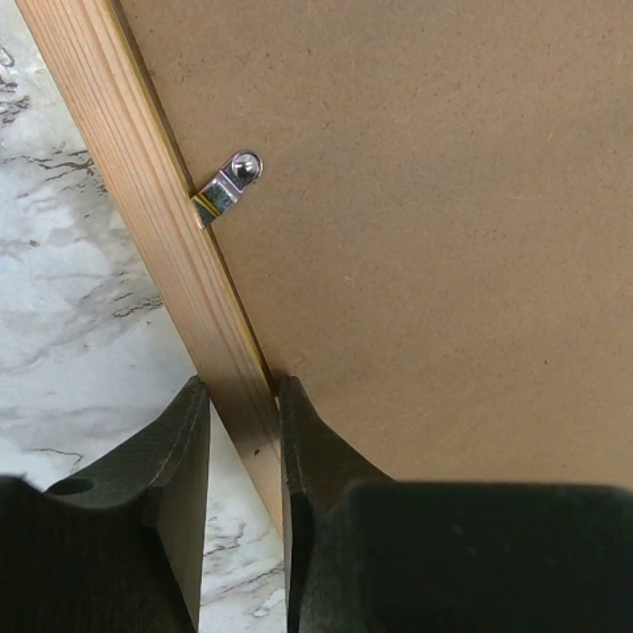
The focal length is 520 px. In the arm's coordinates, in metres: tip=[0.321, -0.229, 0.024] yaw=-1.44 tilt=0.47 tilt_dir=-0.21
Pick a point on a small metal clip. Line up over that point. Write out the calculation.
Small metal clip: pixel (240, 172)
Going straight down, the gripper lands at: (246, 387)
Error right in the image ~ 0.000 m
Error up in the image ~ 0.061 m
Image right, in the arm's axes = (cos(yaw), sin(yaw)) = (cos(-1.44), sin(-1.44)) = (0.130, -0.991)
Image up, in the arm's axes = (-sin(yaw), cos(yaw)) = (0.991, 0.130)
Move = error right * image right + error up * image up = 0.000 * (0.130, -0.991) + 0.061 * (0.991, 0.130) = (0.060, 0.008) m
Target = tip + move = (0.321, -0.229) + (0.060, 0.008) = (0.381, -0.221) m
Distance to move = sqrt(0.060**2 + 0.008**2) = 0.061 m
Already lined up (within 0.02 m)? 0.061 >= 0.02, so no
